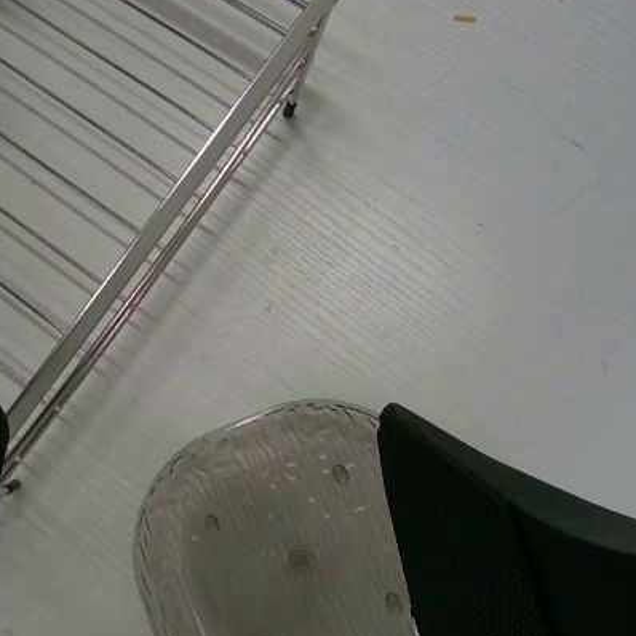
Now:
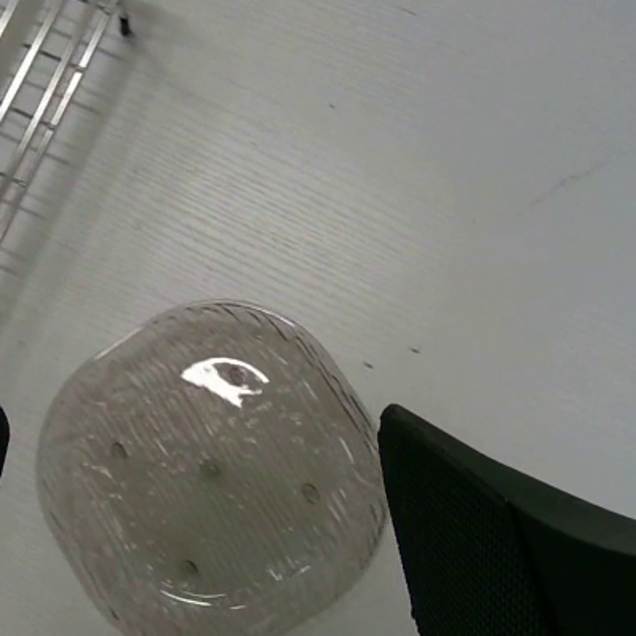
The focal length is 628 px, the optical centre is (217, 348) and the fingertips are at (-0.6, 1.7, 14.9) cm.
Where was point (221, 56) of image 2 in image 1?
[377, 154]
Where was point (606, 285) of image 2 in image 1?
out of view
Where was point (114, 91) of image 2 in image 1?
[266, 170]
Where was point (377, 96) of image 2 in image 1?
[528, 222]
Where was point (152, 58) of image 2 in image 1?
[309, 143]
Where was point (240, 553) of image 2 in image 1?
out of view
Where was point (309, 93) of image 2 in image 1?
[459, 207]
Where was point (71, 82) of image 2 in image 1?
[231, 157]
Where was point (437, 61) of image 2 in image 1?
[594, 198]
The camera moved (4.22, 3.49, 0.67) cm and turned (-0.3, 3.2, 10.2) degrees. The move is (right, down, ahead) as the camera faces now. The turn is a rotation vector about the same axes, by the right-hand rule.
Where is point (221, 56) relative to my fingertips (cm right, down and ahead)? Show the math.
In image 1: (377, 154)
Lens distortion: small
With the camera's turn undone = (377, 154) rotated by (0.3, -3.2, -10.2) degrees = (304, 131)
Parallax in x = 304 - 221 = 83 px
Pixels from centre = 304 - 217 = 87 px
Depth = (focal length · move right - pixels from centre · move ahead) / parallax = (628 · 4.22 - 87 · 0.67) / 83 = (2650.16 - 58.29) / 83 = 2591.87 / 83 = 31.2 cm
Right of the camera = (x - centre x) · depth / focal length = (221 - 217) · 31.2 / 628 = 0.2 cm
Down from the camera = (y - centre y) · depth / focal length = (56 - 348) · 31.2 / 628 = -14.5 cm
Offset = (right, down, depth) - fingertips = (0.2, -14.5, 31.2) - (-0.6, 1.7, 14.9) = (0.8, -16.2, 16.3) cm
Between the fingers? no
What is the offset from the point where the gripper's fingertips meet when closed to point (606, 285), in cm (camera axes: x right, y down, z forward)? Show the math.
In image 1: out of view, so can't triangulate
Estimated depth ≈ 28.2 cm
Right of the camera ≈ 17.7 cm
Down from the camera ≈ -2.9 cm
Offset = (right, down, depth) - fingertips = (17.7, -2.9, 28.2) - (-0.6, 1.7, 14.9) = (18.3, -4.6, 13.3) cm
Between the fingers? no
